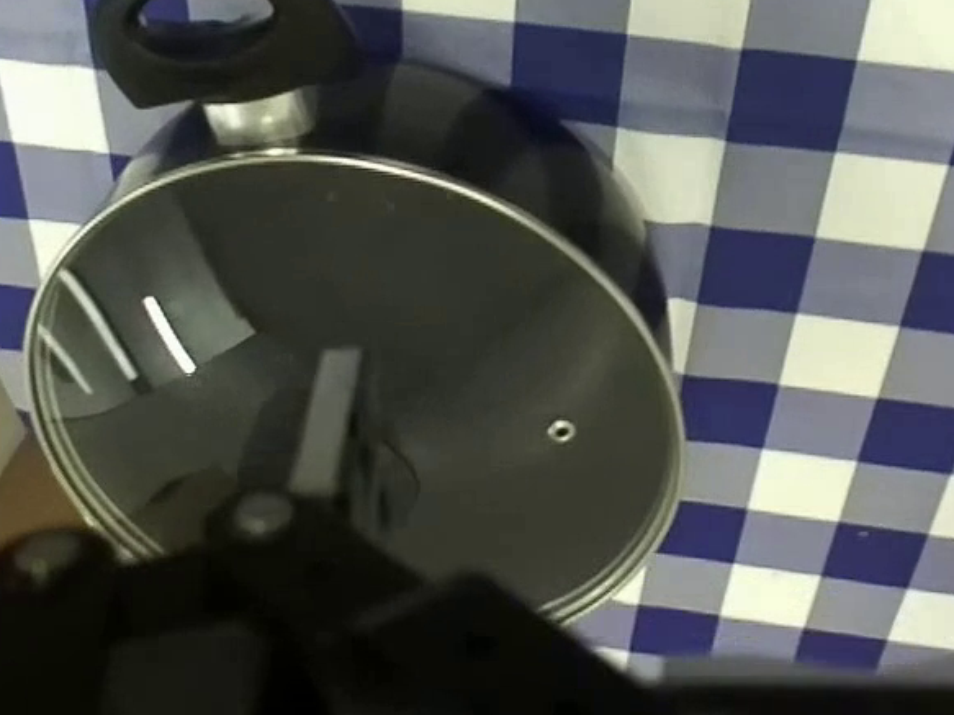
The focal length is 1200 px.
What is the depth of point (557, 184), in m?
0.419
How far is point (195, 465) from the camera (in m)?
0.509
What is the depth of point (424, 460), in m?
0.552
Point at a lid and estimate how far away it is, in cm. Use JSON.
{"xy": [295, 278], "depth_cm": 52.7}
